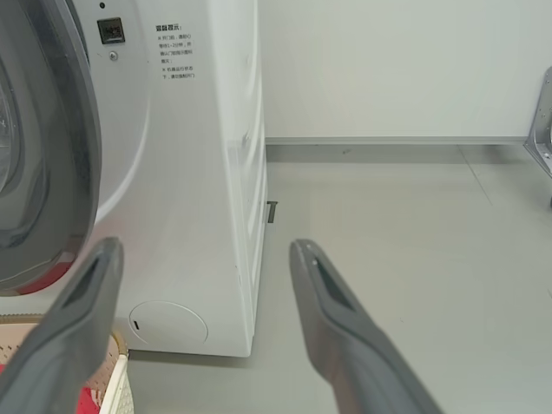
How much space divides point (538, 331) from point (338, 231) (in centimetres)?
33.7

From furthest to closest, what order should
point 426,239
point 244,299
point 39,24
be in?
point 426,239 → point 244,299 → point 39,24

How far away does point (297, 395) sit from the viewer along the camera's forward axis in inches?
22.50

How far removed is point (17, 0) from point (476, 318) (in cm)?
70.0

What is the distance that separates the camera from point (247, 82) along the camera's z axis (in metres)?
0.561

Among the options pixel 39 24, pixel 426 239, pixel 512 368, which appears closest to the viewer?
pixel 39 24

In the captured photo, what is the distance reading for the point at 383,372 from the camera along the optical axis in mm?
72

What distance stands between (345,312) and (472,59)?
952 mm

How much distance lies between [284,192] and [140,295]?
0.519 metres

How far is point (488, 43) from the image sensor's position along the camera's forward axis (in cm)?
89.0

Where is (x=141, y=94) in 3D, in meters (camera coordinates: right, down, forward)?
(-0.122, -0.104, 0.375)

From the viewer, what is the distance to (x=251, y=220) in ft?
1.876

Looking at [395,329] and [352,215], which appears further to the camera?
[352,215]

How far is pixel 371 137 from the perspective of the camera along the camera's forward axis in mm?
1024

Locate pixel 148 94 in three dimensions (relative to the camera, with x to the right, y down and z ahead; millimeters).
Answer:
(-112, -100, 363)

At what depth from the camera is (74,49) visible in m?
0.242

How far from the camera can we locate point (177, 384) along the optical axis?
573 millimetres

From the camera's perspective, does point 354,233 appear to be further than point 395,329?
Yes

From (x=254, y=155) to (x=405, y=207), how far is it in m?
0.427

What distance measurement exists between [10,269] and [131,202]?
137 mm

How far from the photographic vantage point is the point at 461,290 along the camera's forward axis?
2.421ft

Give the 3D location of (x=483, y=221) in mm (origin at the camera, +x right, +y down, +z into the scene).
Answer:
(380, 28, 885)

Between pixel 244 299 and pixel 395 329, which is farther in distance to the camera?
pixel 395 329
